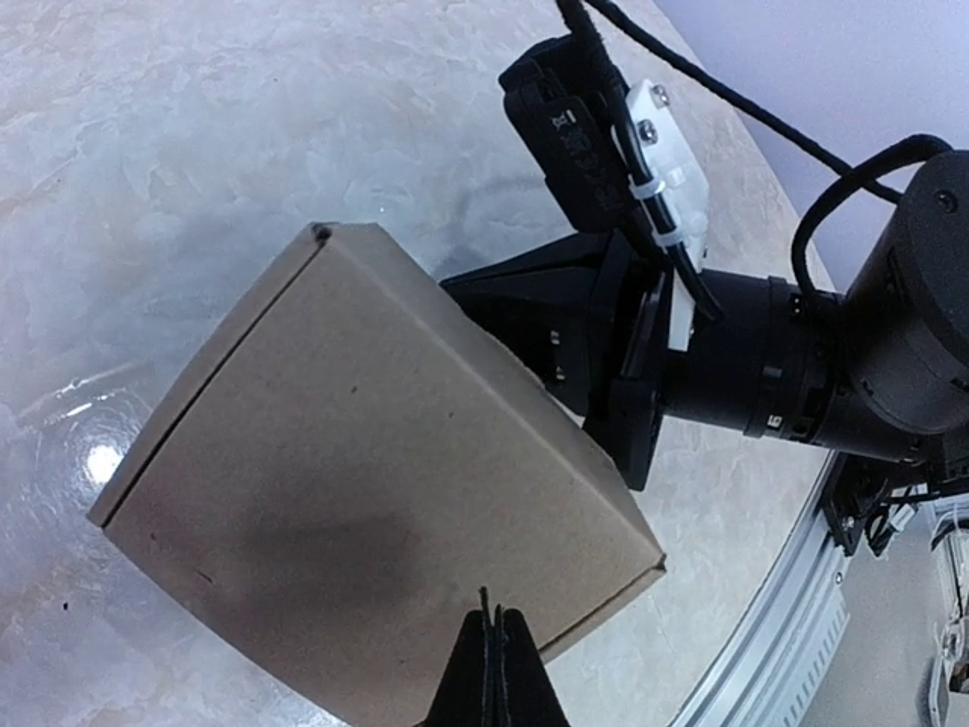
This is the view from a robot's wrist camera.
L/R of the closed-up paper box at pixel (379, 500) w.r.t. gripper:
left
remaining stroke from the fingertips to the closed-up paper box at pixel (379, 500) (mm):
17
